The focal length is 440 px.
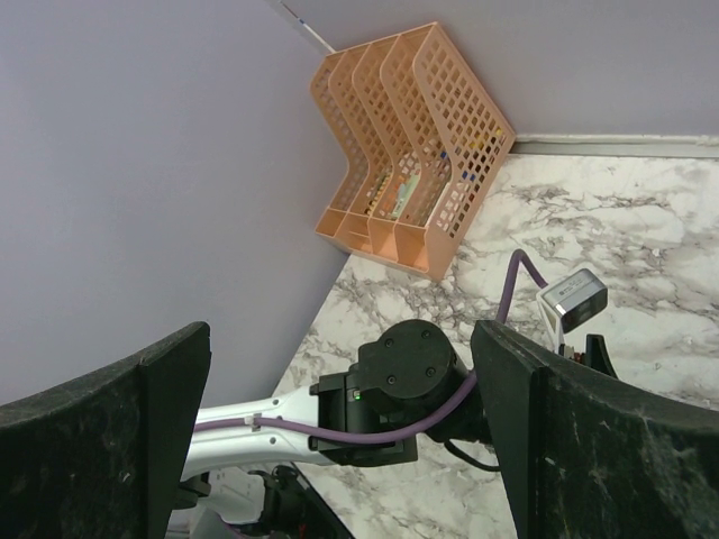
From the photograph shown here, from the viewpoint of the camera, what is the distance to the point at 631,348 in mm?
536

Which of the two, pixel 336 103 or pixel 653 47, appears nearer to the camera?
pixel 653 47

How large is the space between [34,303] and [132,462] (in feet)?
2.605

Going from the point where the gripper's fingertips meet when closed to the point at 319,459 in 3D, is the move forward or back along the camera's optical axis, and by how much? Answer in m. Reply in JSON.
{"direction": "forward", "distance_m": 0.222}

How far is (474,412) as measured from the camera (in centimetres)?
32.7

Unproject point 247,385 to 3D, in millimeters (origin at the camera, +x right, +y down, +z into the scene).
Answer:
(-254, 255, 987)

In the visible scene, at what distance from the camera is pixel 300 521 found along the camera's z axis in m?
0.736

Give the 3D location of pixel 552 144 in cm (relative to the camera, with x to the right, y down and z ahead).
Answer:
(33.3, -22.2, 76.8)

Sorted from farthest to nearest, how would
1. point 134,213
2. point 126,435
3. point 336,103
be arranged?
point 336,103
point 134,213
point 126,435

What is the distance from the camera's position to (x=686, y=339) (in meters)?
0.502

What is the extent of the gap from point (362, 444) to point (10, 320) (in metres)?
0.678

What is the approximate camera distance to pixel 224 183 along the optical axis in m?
0.855

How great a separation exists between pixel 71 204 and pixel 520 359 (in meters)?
0.811

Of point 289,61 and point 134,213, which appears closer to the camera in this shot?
point 134,213

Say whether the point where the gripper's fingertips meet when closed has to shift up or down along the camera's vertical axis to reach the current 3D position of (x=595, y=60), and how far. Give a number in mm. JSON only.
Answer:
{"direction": "up", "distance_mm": 301}

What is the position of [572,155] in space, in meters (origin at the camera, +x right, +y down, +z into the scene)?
(0.348, -0.192, 0.726)

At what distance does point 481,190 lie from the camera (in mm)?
807

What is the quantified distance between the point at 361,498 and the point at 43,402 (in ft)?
2.325

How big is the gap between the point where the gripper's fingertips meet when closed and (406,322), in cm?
16.6

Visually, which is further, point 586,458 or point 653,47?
point 653,47

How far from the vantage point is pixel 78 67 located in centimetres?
68.4

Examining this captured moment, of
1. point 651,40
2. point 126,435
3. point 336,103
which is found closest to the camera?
point 126,435

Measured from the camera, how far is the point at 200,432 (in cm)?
40.1

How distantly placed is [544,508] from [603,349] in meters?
0.239

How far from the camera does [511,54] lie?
65.6 centimetres

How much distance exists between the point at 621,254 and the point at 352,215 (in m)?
0.496

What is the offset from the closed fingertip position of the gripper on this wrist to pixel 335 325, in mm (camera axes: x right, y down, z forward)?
(-49, 95, 791)
